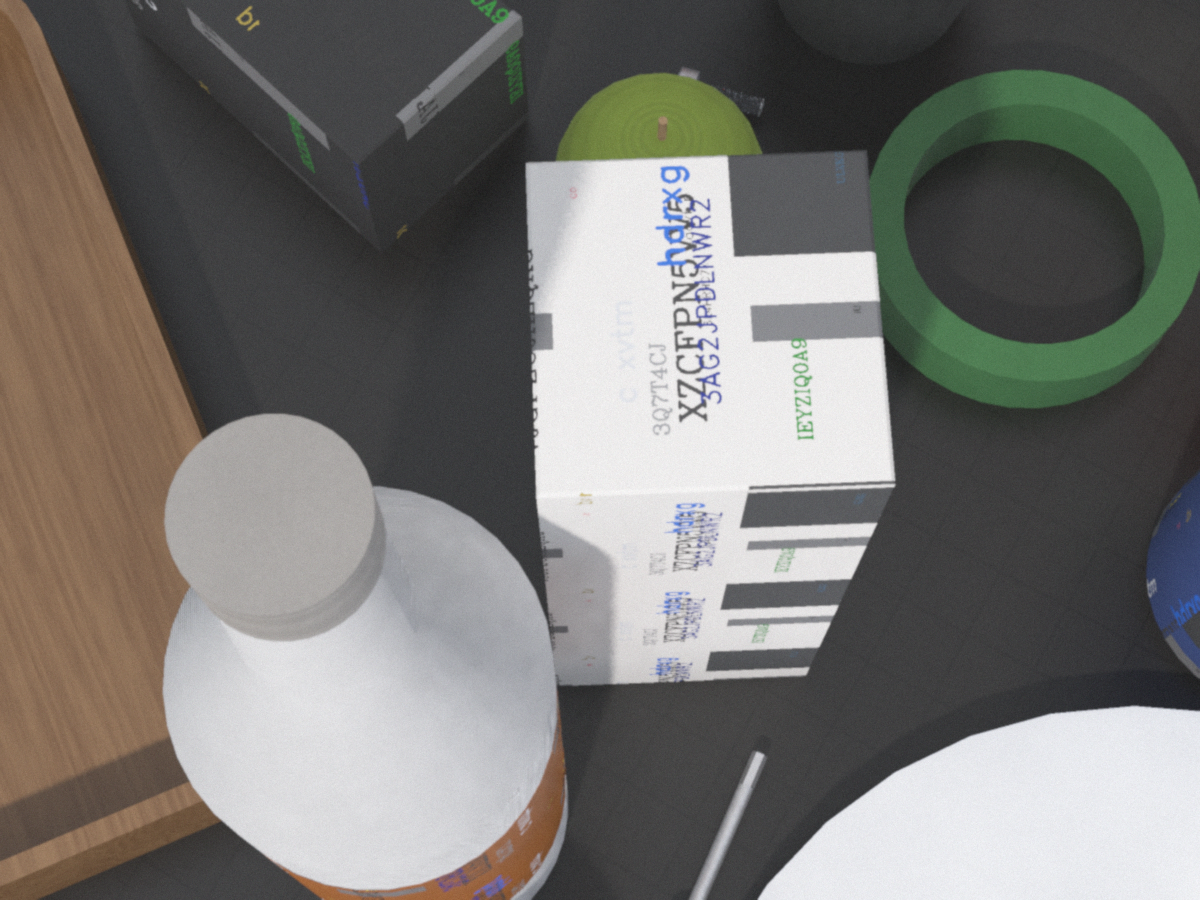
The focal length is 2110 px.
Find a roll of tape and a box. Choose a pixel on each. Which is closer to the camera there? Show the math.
Roll of tape: at (1088, 137), depth ≈ 63.4 cm
Box: at (703, 409), depth ≈ 41.9 cm
Compare the depths: 41.9 < 63.4
Closer to the camera: box
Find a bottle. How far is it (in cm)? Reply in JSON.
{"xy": [359, 675], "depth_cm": 34.5}
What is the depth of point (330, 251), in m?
0.64
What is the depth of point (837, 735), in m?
0.59
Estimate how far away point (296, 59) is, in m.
0.59
